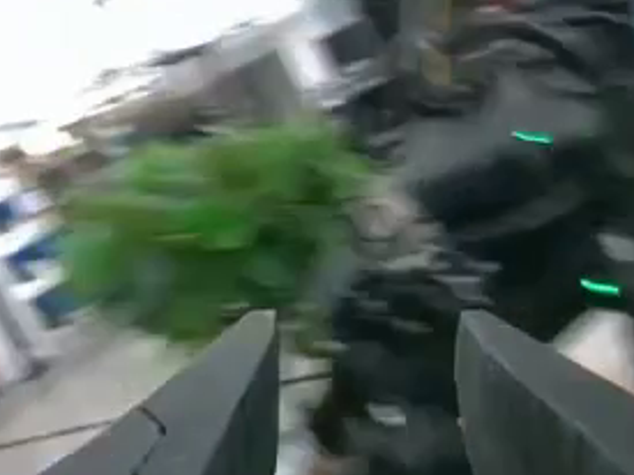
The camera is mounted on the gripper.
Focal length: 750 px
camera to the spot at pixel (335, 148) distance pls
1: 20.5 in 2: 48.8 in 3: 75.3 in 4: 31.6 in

1

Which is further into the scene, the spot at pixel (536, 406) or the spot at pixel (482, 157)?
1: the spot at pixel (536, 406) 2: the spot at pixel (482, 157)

2

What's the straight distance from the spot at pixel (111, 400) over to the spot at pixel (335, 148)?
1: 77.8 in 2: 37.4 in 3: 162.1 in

3

